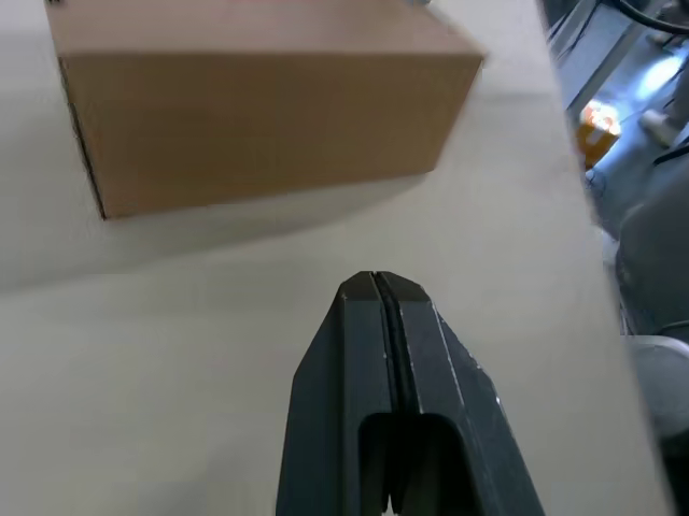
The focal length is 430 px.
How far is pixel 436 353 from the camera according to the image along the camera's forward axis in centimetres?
6.6

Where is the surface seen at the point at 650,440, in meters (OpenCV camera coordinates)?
(0.112, 0.067, 0.153)

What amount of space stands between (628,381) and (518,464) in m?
0.145

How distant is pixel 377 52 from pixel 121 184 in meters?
0.105

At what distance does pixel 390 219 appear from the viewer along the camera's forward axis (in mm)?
195

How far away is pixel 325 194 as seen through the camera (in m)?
0.196

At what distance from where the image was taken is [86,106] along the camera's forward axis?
124 mm

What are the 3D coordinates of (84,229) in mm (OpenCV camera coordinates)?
(-98, -11, 160)

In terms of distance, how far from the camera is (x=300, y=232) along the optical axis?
17.8 cm

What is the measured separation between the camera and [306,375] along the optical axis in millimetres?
66

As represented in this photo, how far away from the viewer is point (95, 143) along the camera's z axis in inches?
5.29

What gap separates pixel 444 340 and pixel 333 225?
121 mm

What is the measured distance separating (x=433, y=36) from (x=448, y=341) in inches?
6.04

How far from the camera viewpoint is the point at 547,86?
328 millimetres

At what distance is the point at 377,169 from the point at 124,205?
11.0 centimetres

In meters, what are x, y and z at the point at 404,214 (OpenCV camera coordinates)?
(0.028, -0.021, 0.199)

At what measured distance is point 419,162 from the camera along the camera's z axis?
0.688 feet
